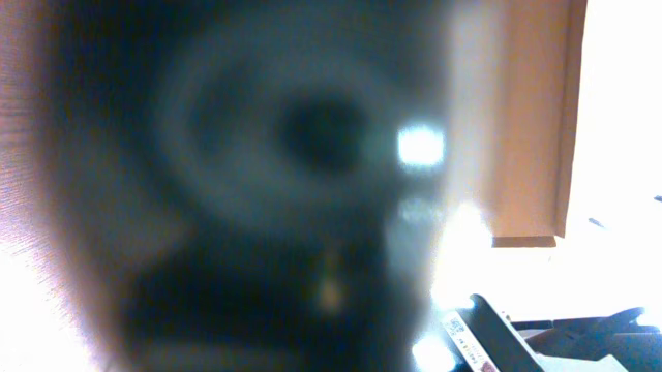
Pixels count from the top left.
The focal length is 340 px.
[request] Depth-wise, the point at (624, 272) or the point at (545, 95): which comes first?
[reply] point at (545, 95)
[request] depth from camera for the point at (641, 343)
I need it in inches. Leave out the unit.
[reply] 6.6
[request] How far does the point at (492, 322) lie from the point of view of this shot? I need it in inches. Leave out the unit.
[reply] 5.4
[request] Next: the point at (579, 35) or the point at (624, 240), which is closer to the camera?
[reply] point at (579, 35)
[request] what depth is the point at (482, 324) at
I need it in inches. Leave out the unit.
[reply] 5.4
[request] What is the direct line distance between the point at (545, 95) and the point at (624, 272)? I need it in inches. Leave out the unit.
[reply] 55.6
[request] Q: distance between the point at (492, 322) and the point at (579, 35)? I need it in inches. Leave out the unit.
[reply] 38.5
